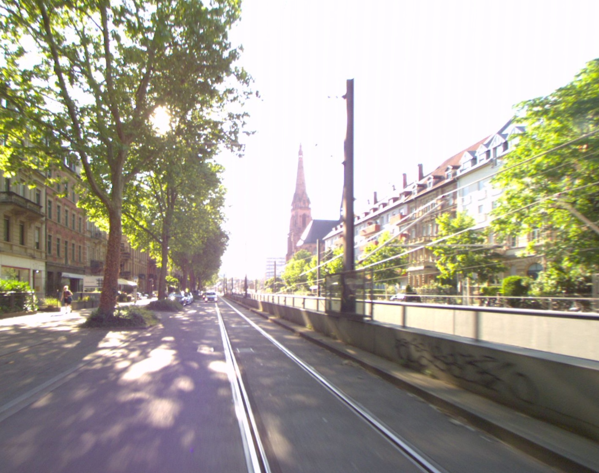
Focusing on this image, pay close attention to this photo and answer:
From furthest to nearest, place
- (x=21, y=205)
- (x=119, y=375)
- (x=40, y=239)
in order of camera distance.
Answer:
(x=40, y=239), (x=21, y=205), (x=119, y=375)

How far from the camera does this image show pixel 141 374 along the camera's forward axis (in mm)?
6937

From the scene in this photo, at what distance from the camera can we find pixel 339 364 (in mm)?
8742

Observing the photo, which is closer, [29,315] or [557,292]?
[29,315]

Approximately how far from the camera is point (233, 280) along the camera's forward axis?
70.7 metres

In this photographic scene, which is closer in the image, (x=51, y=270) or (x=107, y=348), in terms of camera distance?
(x=107, y=348)

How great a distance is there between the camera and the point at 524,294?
35150mm

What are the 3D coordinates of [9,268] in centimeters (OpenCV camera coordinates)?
(-2387, 230, 2735)

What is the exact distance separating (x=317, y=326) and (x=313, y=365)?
3.95 m

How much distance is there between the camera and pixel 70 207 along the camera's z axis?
3982 centimetres

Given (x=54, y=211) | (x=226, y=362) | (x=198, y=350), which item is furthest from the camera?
(x=54, y=211)

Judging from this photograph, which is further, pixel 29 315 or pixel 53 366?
pixel 29 315

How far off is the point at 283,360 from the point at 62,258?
122ft

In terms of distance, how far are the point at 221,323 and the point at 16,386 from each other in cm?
1392

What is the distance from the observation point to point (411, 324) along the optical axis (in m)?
23.6

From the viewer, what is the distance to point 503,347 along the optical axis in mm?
16831

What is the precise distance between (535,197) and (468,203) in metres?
24.9

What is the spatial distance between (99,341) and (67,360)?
127 inches

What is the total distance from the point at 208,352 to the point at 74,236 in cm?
3917

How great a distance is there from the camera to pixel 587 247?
94.3ft

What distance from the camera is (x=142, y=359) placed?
8500mm

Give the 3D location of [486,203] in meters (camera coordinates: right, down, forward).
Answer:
(19.55, -3.10, 49.62)

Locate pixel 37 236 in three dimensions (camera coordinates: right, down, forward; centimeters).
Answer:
(-2428, -33, 3175)
